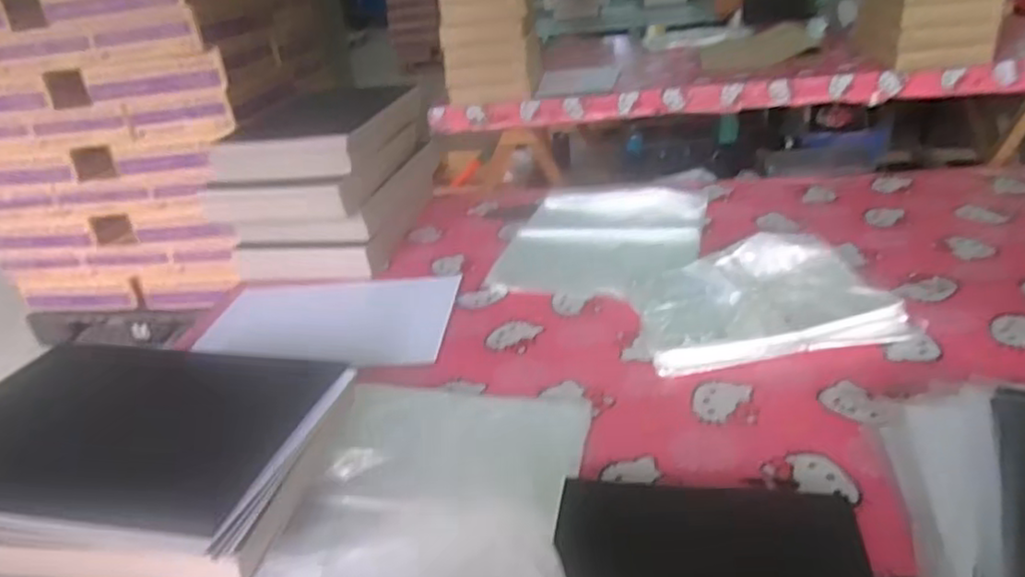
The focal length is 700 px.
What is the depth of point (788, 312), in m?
0.912
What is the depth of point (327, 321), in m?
1.058
